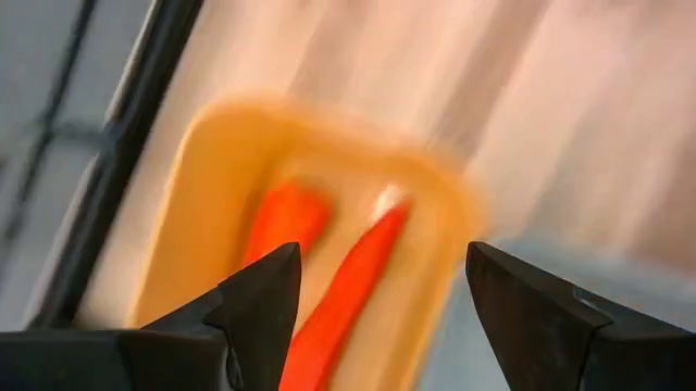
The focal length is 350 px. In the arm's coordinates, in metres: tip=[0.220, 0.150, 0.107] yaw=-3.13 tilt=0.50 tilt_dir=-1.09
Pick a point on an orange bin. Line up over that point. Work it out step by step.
Orange bin: at (196, 206)
Spot straight below the gripper: (412, 246)
Offset right in the image ≈ -0.108 m
Offset up in the image ≈ 0.022 m
Image right, in the arm's axes = (cos(yaw), sin(yaw)) = (cos(-3.13), sin(-3.13)) = (-1.000, -0.012)
Image up, in the arm's axes = (-sin(yaw), cos(yaw)) = (0.012, -1.000)
Move = offset right × image right + offset up × image up = -0.108 × (-1.000, -0.012) + 0.022 × (0.012, -1.000) = (0.108, -0.021) m
Target = tip + move = (0.220, 0.150) + (0.108, -0.021) = (0.328, 0.129) m
Distance to move = √(0.108² + (-0.021)²) = 0.110 m
Lined up before moving (within 0.02 m)? 0.110 ≥ 0.02, so no
